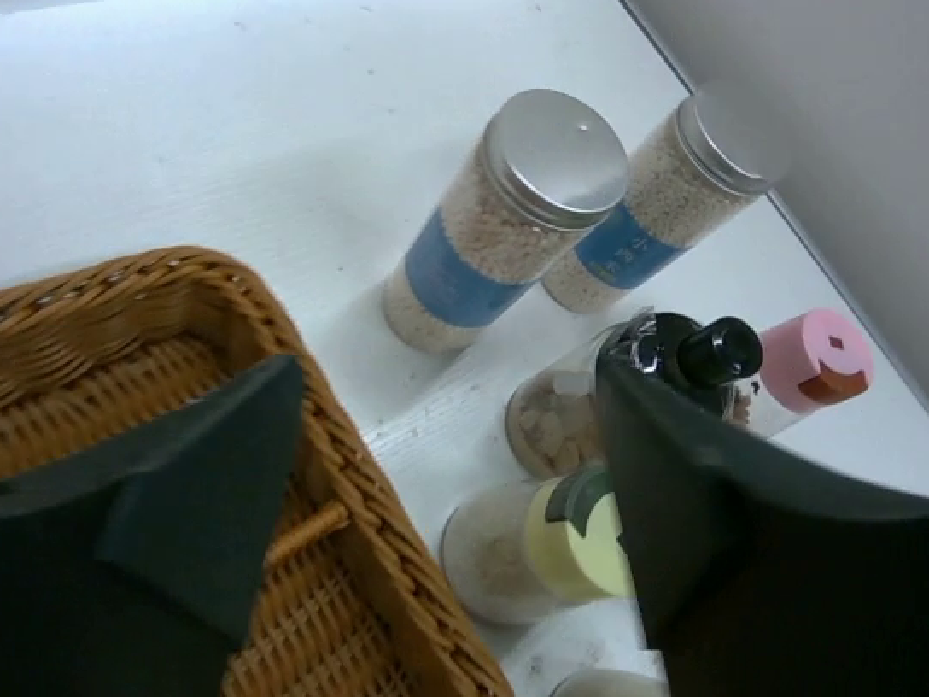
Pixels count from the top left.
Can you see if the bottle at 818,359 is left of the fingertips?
No
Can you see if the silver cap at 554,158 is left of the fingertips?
No
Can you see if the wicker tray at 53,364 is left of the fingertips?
Yes
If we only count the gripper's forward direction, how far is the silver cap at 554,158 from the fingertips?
11.5 centimeters
